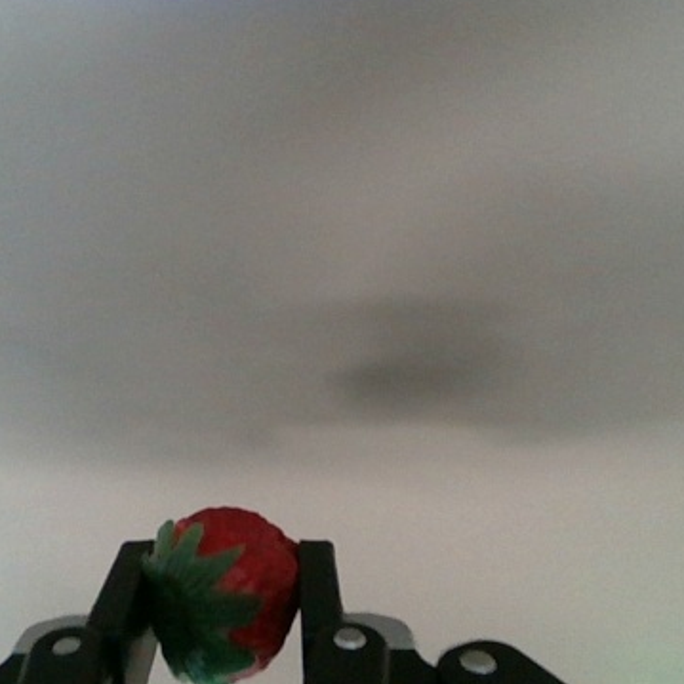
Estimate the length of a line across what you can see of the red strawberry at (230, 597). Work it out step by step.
Physical size: about 2.6 cm
Edge pixels: (152, 601), (297, 595)
Apparent size = sqrt((297 - 152)^2 + (601 - 595)^2) = 145 px
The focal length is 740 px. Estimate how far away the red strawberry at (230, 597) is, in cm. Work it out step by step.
Depth = focal length * physical size / apparent size = 740 * 2.6 / 145 = 13.3 cm
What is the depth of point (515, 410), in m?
0.186
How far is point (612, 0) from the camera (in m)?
0.116
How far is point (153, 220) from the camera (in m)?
0.174
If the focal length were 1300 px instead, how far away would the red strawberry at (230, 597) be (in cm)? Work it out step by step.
Depth = focal length * physical size / apparent size = 1300 * 2.6 / 145 = 23.3 cm
